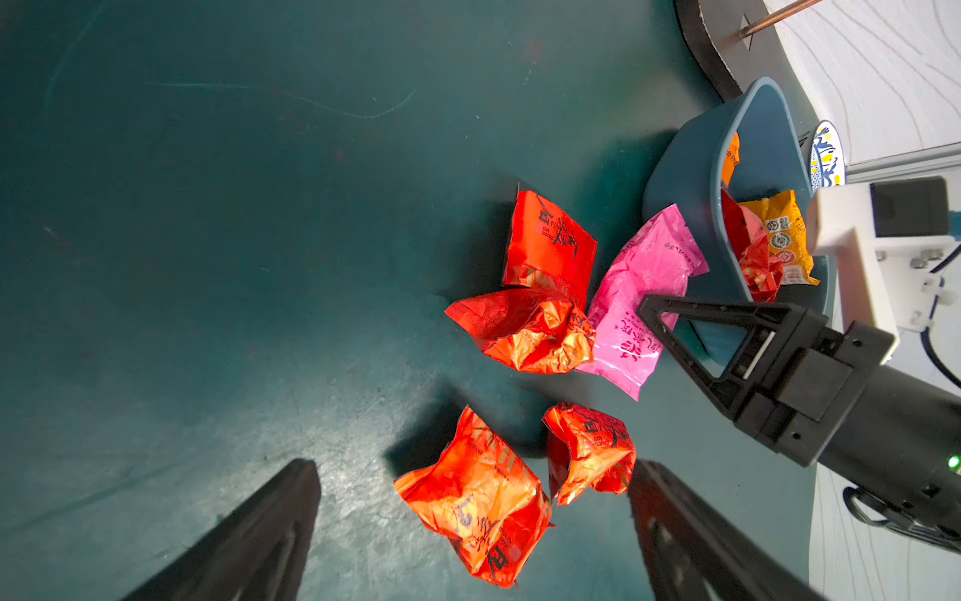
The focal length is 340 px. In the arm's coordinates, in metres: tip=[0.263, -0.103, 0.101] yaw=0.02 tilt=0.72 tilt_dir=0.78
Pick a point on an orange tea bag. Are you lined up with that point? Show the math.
Orange tea bag: at (588, 439)
Where the gripper would land if lowered straight down: (380, 398)
Error right in the image ≈ 0.108 m
Error up in the image ≈ -0.029 m
Image right, in the arm's axes = (cos(yaw), sin(yaw)) = (cos(0.02), sin(0.02)) = (1.000, 0.020)
Image up, in the arm's axes = (-sin(yaw), cos(yaw)) = (-0.020, 1.000)
Move = error right * image right + error up * image up = 0.108 * (1.000, 0.020) + (-0.029) * (-0.020, 1.000) = (0.109, -0.027) m
New position = tip + move = (0.263, -0.103) + (0.109, -0.027) = (0.372, -0.130) m
Length of the move = sqrt(0.109^2 + (-0.027)^2) = 0.112 m
Lined up (within 0.02 m)? 0.112 >= 0.02, so no
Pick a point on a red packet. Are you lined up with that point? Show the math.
Red packet: at (478, 499)
Where the gripper would land if lowered straight down: (380, 398)
Error right in the image ≈ 0.042 m
Error up in the image ≈ -0.048 m
Image right, in the arm's axes = (cos(yaw), sin(yaw)) = (cos(0.02), sin(0.02)) = (1.000, 0.020)
Image up, in the arm's axes = (-sin(yaw), cos(yaw)) = (-0.020, 1.000)
Move = error right * image right + error up * image up = 0.042 * (1.000, 0.020) + (-0.048) * (-0.020, 1.000) = (0.043, -0.047) m
New position = tip + move = (0.263, -0.103) + (0.043, -0.047) = (0.306, -0.150) m
Length of the move = sqrt(0.043^2 + (-0.047)^2) = 0.064 m
Lined up (within 0.02 m)? 0.064 >= 0.02, so no
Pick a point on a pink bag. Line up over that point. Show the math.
Pink bag: at (655, 264)
Where the gripper would land if lowered straight down: (380, 398)
Error right in the image ≈ 0.167 m
Error up in the image ≈ 0.069 m
Image right, in the arm's axes = (cos(yaw), sin(yaw)) = (cos(0.02), sin(0.02)) = (1.000, 0.020)
Image up, in the arm's axes = (-sin(yaw), cos(yaw)) = (-0.020, 1.000)
Move = error right * image right + error up * image up = 0.167 * (1.000, 0.020) + 0.069 * (-0.020, 1.000) = (0.166, 0.072) m
New position = tip + move = (0.263, -0.103) + (0.166, 0.072) = (0.429, -0.031) m
Length of the move = sqrt(0.166^2 + 0.072^2) = 0.181 m
Lined up before moving (within 0.02 m)? 0.181 >= 0.02, so no
